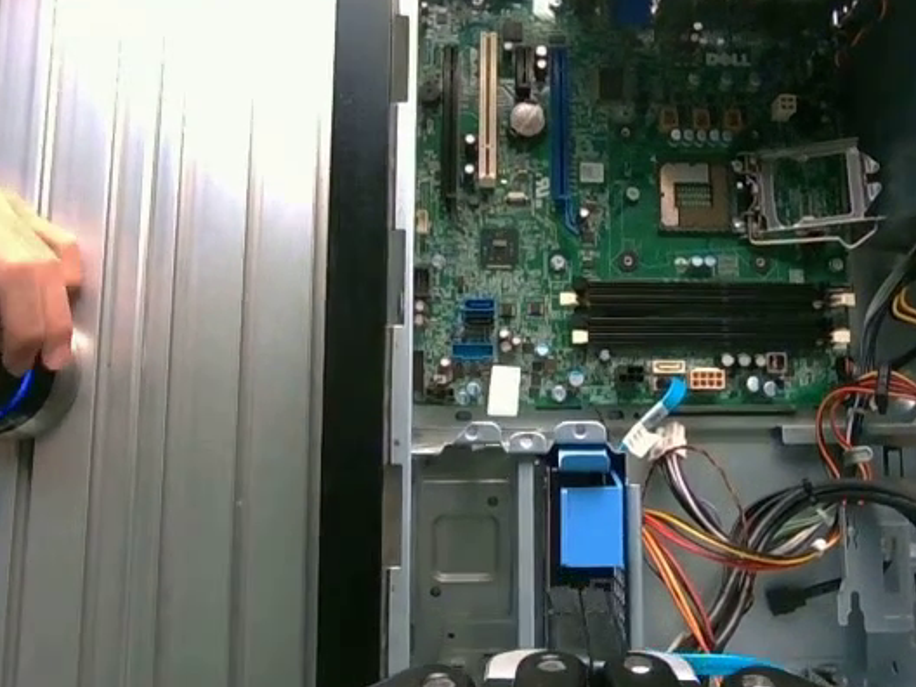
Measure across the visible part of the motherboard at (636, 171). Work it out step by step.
Real size ≈ 22.5 cm
Opposite edges: (633, 405), (639, 9)
Size in the image = √((639 - 633)² + (405 - 9)²) = 396 px
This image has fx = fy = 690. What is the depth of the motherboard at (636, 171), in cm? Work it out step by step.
Distance from the camera = focal length × real size / size in the image = 690 × 22.5 / 396 = 39.2 cm
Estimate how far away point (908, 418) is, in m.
0.339
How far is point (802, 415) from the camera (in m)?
0.383
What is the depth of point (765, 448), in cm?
38.2
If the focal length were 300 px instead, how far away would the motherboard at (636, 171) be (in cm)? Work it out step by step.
Distance from the camera = focal length × real size / size in the image = 300 × 22.5 / 396 = 17.0 cm
